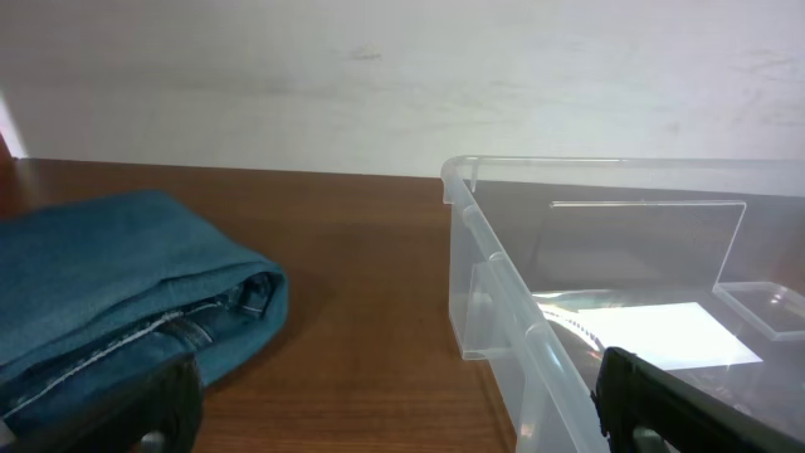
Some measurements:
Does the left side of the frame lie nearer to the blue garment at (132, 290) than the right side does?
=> yes
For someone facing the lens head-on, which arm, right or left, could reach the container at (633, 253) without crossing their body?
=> left
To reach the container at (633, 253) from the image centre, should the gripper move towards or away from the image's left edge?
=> away from
